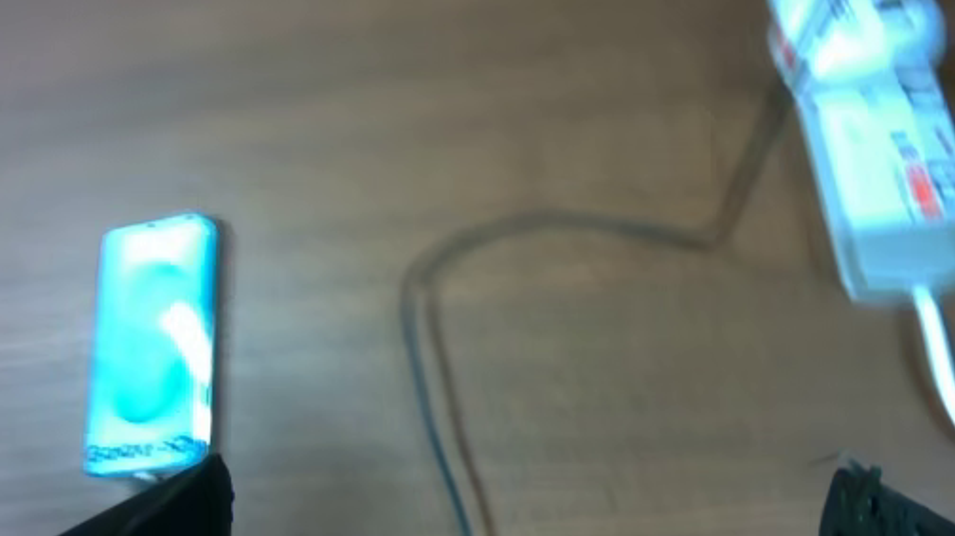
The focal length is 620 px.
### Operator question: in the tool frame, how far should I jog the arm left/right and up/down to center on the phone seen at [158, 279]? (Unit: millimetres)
left by 219 millimeters, down by 82 millimeters

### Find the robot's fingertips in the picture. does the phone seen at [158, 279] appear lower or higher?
higher

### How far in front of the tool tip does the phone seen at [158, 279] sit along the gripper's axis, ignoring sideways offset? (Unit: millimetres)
approximately 250 millimeters

